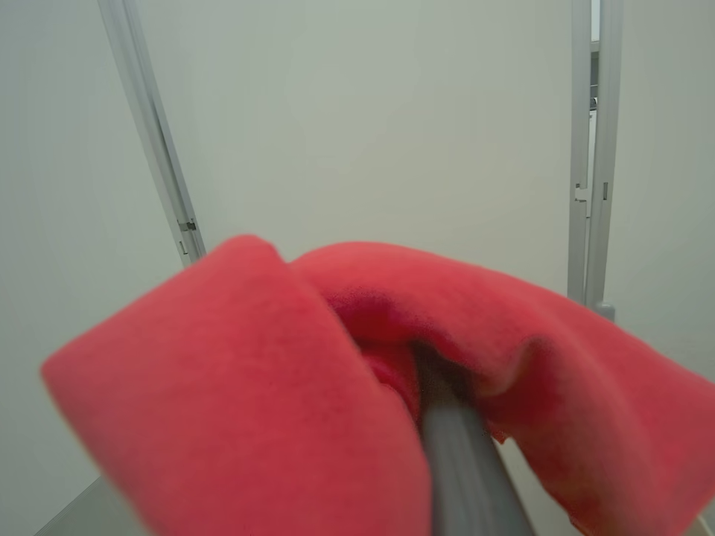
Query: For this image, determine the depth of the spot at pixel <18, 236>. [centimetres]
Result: 66.8 centimetres.
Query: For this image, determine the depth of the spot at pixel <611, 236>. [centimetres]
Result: 71.2 centimetres.
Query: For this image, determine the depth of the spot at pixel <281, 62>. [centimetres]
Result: 82.9 centimetres.
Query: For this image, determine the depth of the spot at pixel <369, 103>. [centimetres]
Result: 79.9 centimetres.
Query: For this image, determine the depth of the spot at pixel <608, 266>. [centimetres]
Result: 73.3 centimetres.
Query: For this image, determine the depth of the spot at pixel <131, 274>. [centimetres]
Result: 85.0 centimetres.
